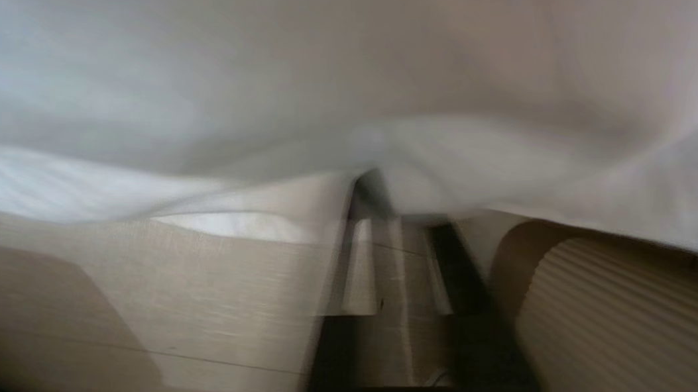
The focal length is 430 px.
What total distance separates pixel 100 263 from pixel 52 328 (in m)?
0.11

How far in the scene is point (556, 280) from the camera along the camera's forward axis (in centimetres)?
48.7

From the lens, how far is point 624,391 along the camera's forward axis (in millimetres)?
372

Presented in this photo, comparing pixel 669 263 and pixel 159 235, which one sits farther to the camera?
pixel 159 235

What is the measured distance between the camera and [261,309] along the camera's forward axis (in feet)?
1.91

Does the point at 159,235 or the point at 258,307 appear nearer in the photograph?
the point at 159,235

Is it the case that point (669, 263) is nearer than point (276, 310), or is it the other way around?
point (669, 263)

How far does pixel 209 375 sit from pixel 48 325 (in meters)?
0.21

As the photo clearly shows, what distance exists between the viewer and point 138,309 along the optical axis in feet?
1.79

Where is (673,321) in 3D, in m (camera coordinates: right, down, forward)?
(0.273, 0.106, 0.348)

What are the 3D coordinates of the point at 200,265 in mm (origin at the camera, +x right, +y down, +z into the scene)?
(-185, 87, 542)

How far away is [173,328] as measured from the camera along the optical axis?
1.847ft

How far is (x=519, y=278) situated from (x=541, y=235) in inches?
2.72

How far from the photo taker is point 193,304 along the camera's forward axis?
1.829ft

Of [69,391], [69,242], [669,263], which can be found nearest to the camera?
[669,263]

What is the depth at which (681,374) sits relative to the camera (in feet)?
1.08

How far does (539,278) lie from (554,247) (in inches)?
1.81

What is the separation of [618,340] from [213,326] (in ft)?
1.55

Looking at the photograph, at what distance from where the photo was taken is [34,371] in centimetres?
54.6

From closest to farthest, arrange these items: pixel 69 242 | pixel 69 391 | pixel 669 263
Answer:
pixel 669 263 < pixel 69 242 < pixel 69 391

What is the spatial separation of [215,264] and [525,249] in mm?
407

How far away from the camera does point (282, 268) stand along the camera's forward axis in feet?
1.86

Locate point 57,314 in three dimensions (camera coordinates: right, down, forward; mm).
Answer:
(-355, 145, 532)
